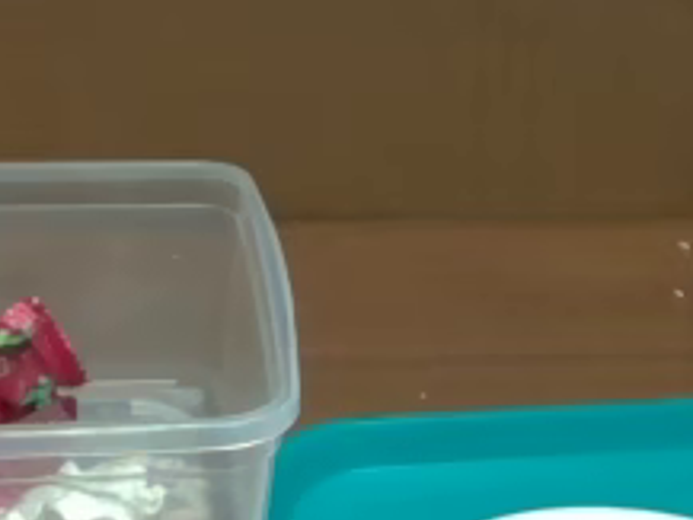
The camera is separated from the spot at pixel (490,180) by 0.636m.
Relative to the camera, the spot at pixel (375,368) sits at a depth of 0.479m.
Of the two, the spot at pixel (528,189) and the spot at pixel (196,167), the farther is the spot at pixel (528,189).
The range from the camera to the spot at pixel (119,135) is 0.598m.
